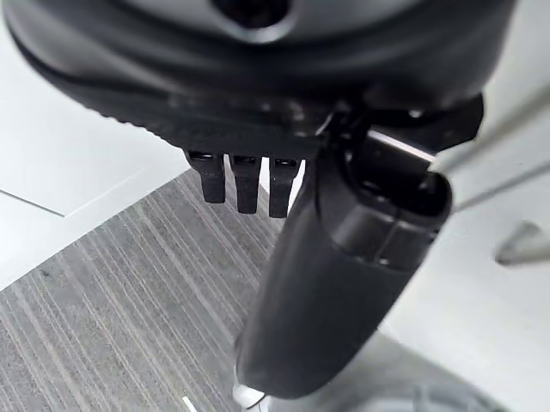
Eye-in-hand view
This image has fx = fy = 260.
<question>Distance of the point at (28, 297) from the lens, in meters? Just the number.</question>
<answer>0.606</answer>
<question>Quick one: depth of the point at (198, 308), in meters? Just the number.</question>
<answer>0.623</answer>
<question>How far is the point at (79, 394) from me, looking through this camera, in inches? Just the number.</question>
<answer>22.3</answer>
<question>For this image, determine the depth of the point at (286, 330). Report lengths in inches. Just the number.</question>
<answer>3.0</answer>
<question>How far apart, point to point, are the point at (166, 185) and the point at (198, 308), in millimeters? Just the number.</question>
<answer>330</answer>
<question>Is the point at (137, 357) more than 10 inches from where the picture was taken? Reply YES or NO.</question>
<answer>YES.</answer>
